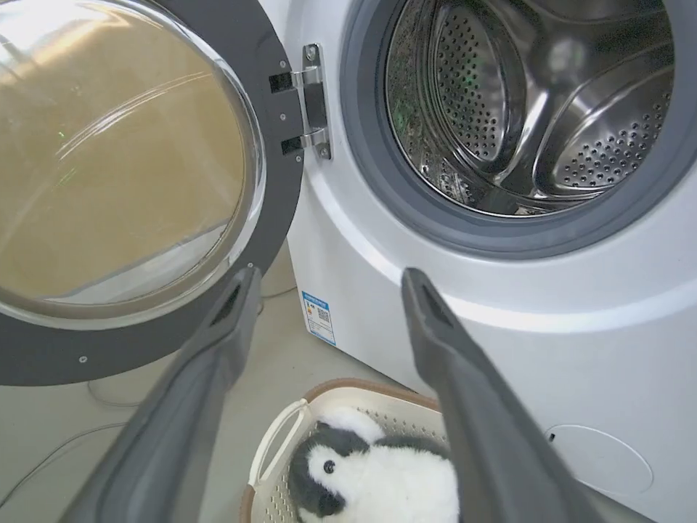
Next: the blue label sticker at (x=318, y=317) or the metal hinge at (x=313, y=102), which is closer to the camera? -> the metal hinge
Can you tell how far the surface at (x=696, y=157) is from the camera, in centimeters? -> around 26.7cm
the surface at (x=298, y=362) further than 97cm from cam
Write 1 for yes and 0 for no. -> 0
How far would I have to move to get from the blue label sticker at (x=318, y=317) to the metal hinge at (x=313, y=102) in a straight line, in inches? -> around 15.3in
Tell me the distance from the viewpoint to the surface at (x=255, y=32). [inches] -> around 14.4in
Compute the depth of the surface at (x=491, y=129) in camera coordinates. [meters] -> around 0.703m
